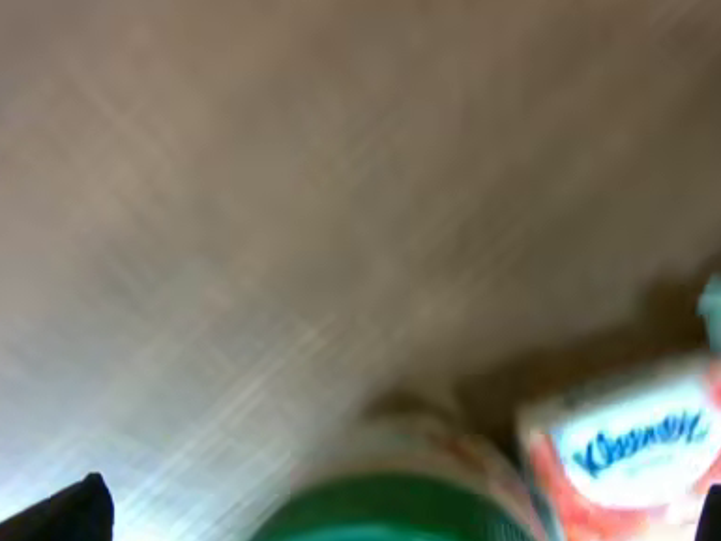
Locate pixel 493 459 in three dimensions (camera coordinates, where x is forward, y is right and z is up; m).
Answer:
(0.141, 0.032, -0.045)

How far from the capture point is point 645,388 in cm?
13.5

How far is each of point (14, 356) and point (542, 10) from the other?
0.186m

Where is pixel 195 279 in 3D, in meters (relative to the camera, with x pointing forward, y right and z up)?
(0.182, -0.048, -0.003)

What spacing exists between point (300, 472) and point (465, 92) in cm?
11.8

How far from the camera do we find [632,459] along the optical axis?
0.133 m

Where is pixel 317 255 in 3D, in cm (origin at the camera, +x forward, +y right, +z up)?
(17.6, -1.2, 0.4)

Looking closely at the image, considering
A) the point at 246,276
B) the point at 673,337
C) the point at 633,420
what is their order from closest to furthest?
the point at 633,420, the point at 673,337, the point at 246,276

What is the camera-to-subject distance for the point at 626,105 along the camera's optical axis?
0.163 m

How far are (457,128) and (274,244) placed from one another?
6.2 cm

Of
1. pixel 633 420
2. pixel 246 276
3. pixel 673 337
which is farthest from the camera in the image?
pixel 246 276

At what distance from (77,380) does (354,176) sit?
0.337 feet

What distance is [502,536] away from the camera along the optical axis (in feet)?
0.301

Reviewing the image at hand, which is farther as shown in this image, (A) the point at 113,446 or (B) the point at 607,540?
(A) the point at 113,446

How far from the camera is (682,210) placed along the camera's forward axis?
15.9cm

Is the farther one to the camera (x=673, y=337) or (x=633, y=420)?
(x=673, y=337)

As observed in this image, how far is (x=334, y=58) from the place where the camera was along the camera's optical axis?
17.7 centimetres

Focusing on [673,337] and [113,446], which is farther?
[113,446]

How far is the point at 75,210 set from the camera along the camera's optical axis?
0.619 ft

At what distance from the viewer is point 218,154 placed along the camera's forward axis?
0.597ft

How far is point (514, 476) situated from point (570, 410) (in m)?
0.021

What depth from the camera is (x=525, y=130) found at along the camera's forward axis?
167 mm

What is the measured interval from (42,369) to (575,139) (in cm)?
17.0
